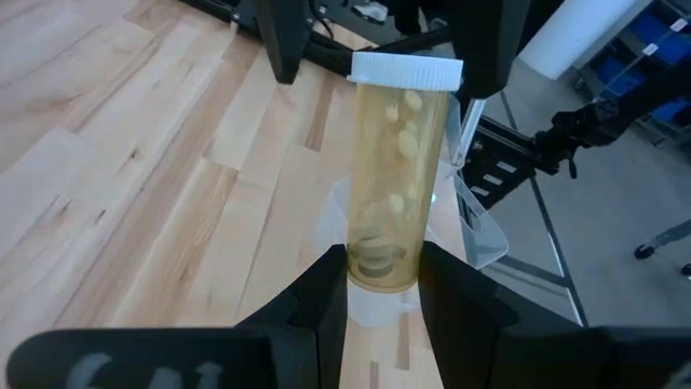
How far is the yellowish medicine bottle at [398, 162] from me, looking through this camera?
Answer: 8.7 centimeters
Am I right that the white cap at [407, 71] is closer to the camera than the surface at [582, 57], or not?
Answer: yes
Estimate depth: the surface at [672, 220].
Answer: 325.5 centimeters
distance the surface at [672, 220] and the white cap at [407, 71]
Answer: 439.4 centimeters
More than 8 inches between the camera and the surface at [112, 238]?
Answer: yes
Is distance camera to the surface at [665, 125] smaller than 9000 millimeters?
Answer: yes
